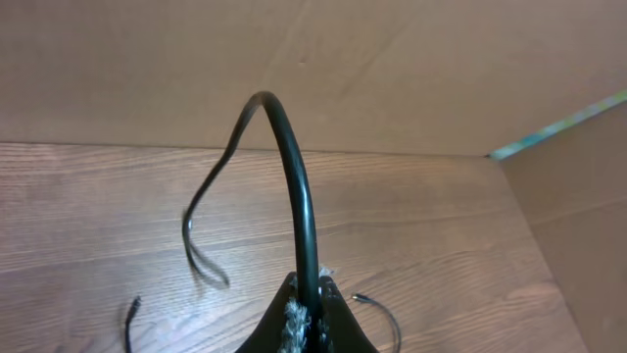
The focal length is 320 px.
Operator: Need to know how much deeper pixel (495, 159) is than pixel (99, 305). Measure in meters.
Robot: 0.621m
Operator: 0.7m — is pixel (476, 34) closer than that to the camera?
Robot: Yep
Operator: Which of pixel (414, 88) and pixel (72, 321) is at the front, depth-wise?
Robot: Pixel (72, 321)
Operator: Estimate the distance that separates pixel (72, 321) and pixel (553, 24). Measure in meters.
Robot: 0.732m
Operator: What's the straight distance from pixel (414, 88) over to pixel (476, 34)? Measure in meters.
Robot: 0.120m
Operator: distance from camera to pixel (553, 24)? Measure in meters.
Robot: 0.445m
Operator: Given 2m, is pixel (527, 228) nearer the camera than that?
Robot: Yep
